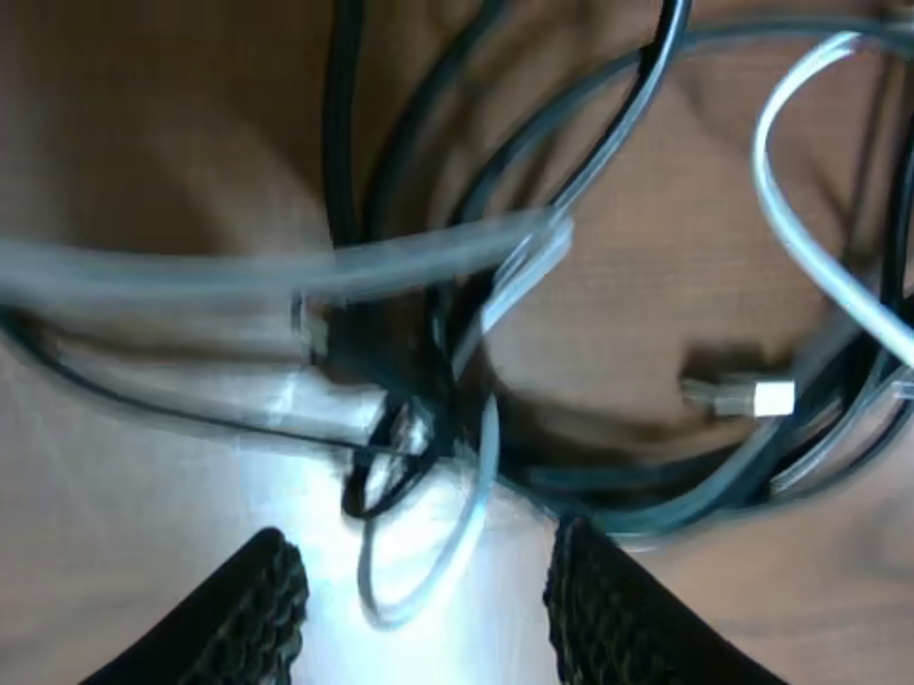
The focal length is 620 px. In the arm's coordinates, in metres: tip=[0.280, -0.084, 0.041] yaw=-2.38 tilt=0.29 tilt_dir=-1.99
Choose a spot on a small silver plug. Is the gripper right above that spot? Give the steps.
Small silver plug: at (735, 396)
Spot straight below the gripper: (363, 414)
Gap right in the picture ≈ 0.098 m
Gap up in the picture ≈ -0.004 m
Picture right, in the arm's axes = (cos(yaw), sin(yaw)) = (cos(-2.38), sin(-2.38)) = (-0.724, -0.690)
Picture up, in the arm's axes = (-sin(yaw), cos(yaw)) = (0.690, -0.724)
Move = gap right * picture right + gap up * picture up = 0.098 * (-0.724, -0.690) + (-0.004) * (0.690, -0.724) = (-0.074, -0.065) m
Target = tip + move = (0.280, -0.084) + (-0.074, -0.065) = (0.206, -0.149) m
Distance to move = sqrt((-0.074)^2 + (-0.065)^2) = 0.098 m
Lined up (within 0.02 m)? 0.098 >= 0.02, so no
